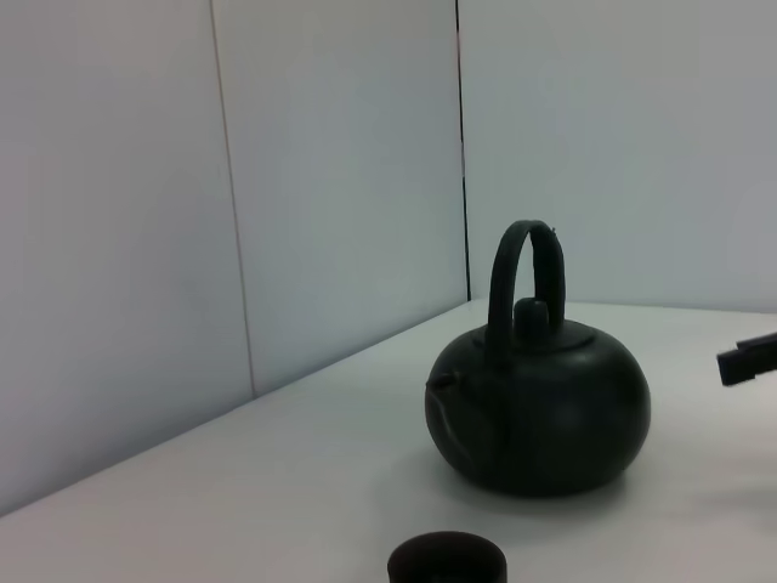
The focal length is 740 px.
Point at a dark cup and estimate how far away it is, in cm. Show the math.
Location: (438, 558)
Opposite edges: (391, 557), (504, 557)
Apparent span = 504 - 391 = 113 px
Real span: about 5.0 cm
Depth = focal length * real span / apparent span = 740 * 5.0 / 113 = 32.7 cm
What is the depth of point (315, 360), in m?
0.720
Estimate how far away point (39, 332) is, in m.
0.483
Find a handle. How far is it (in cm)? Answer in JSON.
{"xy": [549, 255], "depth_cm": 46.2}
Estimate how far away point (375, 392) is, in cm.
63.9
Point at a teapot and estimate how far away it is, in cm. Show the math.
Location: (538, 400)
Opposite edges: (431, 435), (597, 330)
Apparent span = sqrt((597 - 431)^2 + (435 - 330)^2) = 196 px
Real span: about 11.8 cm
Depth = focal length * real span / apparent span = 740 * 11.8 / 196 = 44.6 cm
